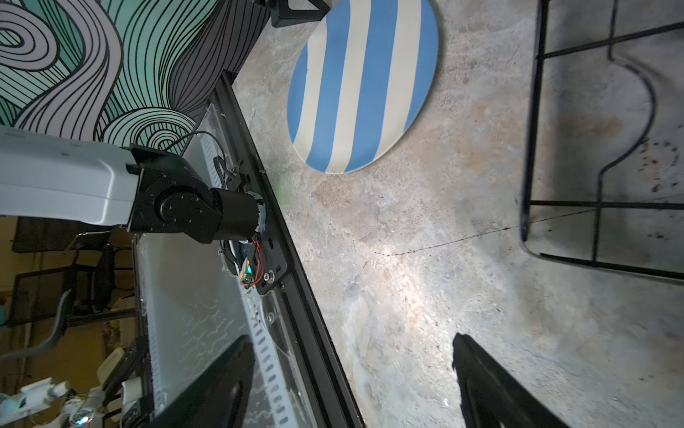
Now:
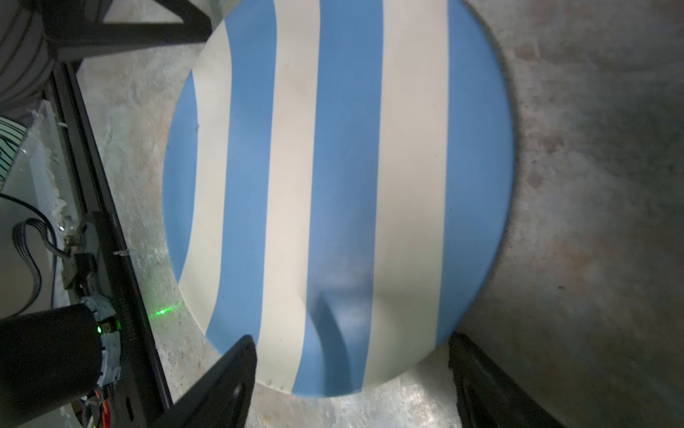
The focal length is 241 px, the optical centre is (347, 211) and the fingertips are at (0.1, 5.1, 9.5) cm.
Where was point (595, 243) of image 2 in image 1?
[488, 99]
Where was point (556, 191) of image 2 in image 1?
[474, 83]
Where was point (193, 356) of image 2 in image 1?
[305, 212]
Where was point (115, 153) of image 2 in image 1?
[257, 121]
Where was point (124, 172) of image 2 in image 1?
[263, 130]
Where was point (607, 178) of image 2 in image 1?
[492, 72]
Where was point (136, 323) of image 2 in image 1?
[271, 205]
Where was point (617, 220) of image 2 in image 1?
[496, 88]
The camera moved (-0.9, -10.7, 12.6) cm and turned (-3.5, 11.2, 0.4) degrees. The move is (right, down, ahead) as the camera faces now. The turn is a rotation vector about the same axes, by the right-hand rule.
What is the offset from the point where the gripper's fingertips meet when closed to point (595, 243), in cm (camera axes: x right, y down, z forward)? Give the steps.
Same point in image 1: (488, 99)
Lens distortion: small
With the camera's turn undone = (488, 99) rotated by (3.5, -11.2, -0.4) degrees = (433, 91)
Shift in x = 433 − 595 = -162 px
Pixels from centre = 433 − 347 = 86 px
Depth = (focal length × move right − pixels from centre × move ahead) ÷ shift = (241 × (-0.9) − 86 × 12.6) ÷ (-162) = (-216.9 − 1083.6) ÷ (-162) = -1300.5 ÷ (-162) = 8.0 cm
Right of the camera = (x − centre x) × depth ÷ focal length = (595 − 347) × 8.0 ÷ 241 = 8.2 cm
Down from the camera = (y − centre y) × depth ÷ focal length = (243 − 211) × 8.0 ÷ 241 = 1.1 cm
From the fingertips = (right, down, depth) − fingertips = (8.2, 1.1, 8.0) − (0.1, 5.1, 9.5) = (8.1, -4.0, -1.5) cm
If I closed now, would that point be between the fingertips? no
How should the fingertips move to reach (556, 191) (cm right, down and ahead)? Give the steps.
Same point in image 1: (474, 83)
Lens distortion: small
With the camera's turn undone = (474, 83) rotated by (3.5, -11.2, -0.4) degrees = (421, 74)
Shift in x = 421 − 556 = -135 px
Pixels from centre = 421 − 347 = 74 px
Depth = (focal length × move right − pixels from centre × move ahead) ÷ shift = (241 × (-0.9) − 74 × 12.6) ÷ (-135) = (-216.9 − 932.4) ÷ (-135) = -1149.3 ÷ (-135) = 8.5 cm
Right of the camera = (x − centre x) × depth ÷ focal length = (556 − 347) × 8.5 ÷ 241 = 7.4 cm
Down from the camera = (y − centre y) × depth ÷ focal length = (191 − 211) × 8.5 ÷ 241 = -0.7 cm
From the fingertips = (right, down, depth) − fingertips = (7.4, -0.7, 8.5) − (0.1, 5.1, 9.5) = (7.3, -5.8, -1.0) cm
If I closed now, would that point be between the fingertips? no
